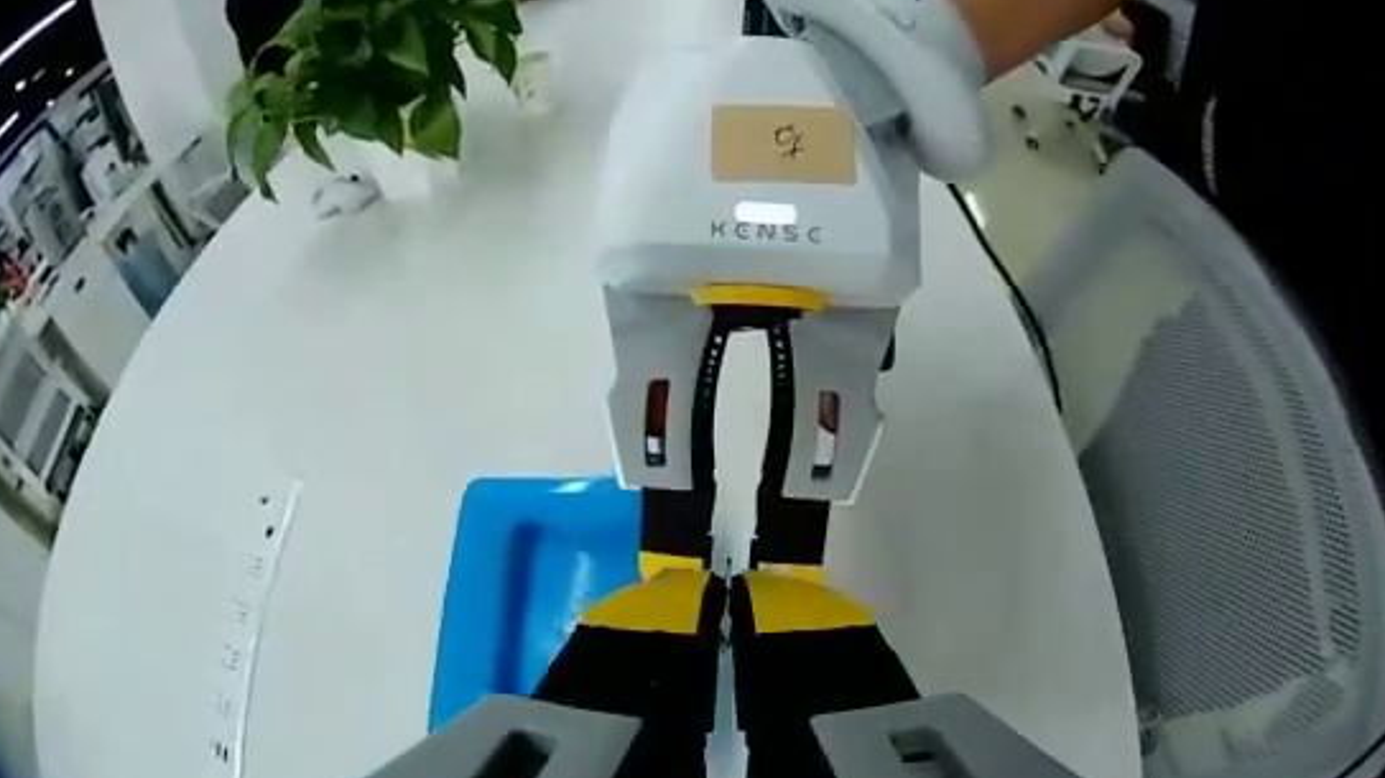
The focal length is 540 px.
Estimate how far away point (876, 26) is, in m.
0.090
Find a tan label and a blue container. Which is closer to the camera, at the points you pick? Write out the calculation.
Tan label: at (758, 141), depth ≈ 8.9 cm
Blue container: at (544, 544), depth ≈ 28.7 cm
Comparison: 8.9 < 28.7
Answer: tan label
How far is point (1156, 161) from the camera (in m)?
0.261
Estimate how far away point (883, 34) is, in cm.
9.0
